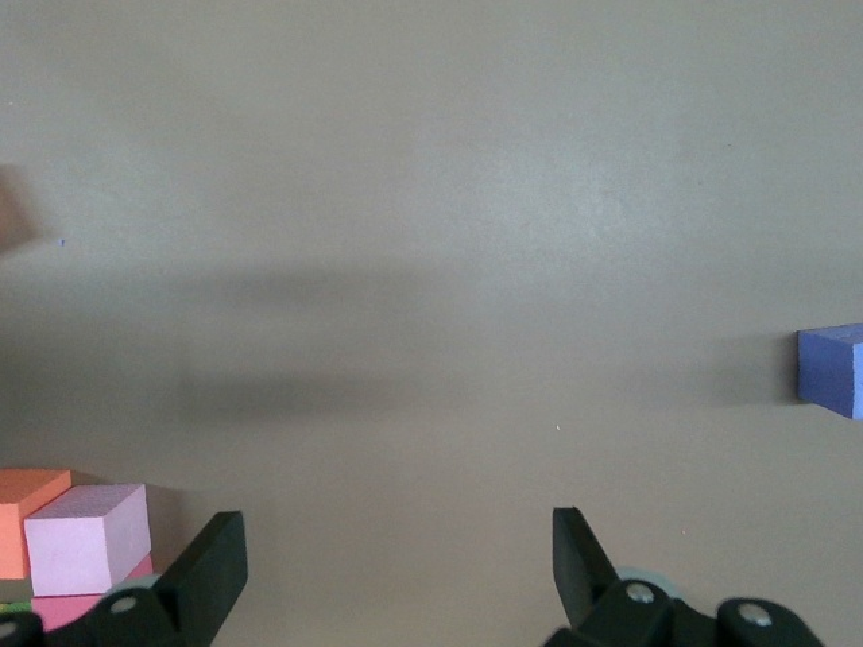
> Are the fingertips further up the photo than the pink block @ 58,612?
yes
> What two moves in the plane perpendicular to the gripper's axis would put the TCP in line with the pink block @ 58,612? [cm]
27.7 to the left, then 18.8 down
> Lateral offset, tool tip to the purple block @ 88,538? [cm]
24.9 to the left
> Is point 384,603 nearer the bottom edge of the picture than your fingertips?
yes
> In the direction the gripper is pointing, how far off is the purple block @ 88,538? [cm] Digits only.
21.5
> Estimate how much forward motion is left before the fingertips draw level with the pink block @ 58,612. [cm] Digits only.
21.8
